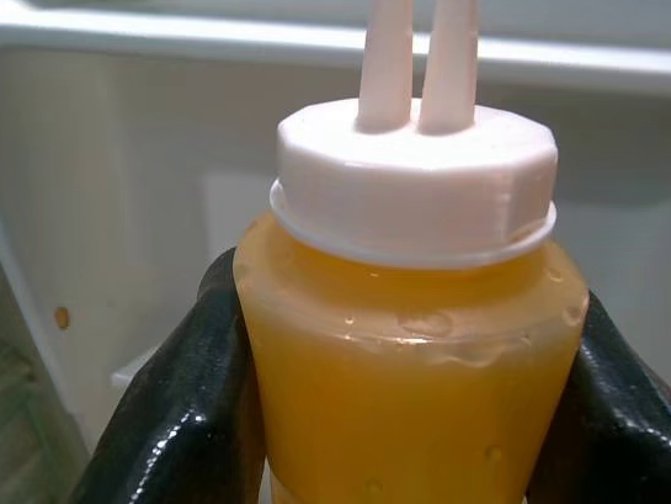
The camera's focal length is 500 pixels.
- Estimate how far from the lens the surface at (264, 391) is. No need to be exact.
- 7 centimetres.
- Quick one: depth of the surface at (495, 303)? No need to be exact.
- 6 centimetres.
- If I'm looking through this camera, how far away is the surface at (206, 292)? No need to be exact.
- 7 centimetres.
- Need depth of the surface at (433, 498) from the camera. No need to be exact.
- 6 centimetres.
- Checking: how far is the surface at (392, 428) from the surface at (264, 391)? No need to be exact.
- 2 centimetres.
